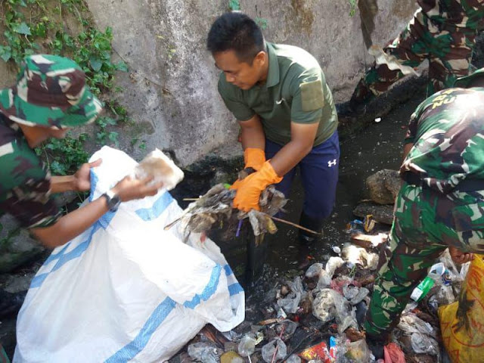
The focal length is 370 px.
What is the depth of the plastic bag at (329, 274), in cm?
273.4
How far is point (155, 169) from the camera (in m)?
1.974
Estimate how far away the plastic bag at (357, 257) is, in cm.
284.0
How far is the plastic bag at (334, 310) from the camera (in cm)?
239.3
